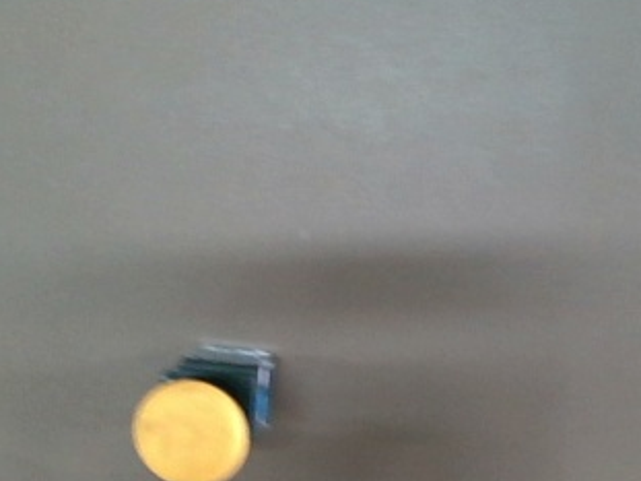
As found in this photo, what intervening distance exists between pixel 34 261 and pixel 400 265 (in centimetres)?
15.8

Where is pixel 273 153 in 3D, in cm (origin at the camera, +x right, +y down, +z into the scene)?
(-1.9, -3.5, 34.5)

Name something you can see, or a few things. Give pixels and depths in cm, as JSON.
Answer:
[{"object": "yellow button", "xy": [196, 426], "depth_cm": 27.7}]

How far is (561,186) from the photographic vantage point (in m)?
0.335

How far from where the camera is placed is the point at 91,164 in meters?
0.352

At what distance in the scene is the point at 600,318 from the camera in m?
0.338

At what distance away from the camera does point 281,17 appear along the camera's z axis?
340mm

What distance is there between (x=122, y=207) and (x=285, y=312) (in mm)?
82

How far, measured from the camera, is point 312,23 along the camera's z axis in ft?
1.113

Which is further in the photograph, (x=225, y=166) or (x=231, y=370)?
(x=225, y=166)

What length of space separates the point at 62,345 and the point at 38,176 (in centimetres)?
7.3

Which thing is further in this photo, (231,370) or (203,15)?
(203,15)

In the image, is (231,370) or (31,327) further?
(31,327)

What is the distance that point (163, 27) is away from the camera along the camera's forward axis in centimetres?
34.5

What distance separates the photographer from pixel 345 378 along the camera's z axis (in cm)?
34.9

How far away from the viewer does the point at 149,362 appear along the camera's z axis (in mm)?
357

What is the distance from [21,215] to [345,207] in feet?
0.453

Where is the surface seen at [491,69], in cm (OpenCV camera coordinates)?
(7.1, -7.0, 33.4)
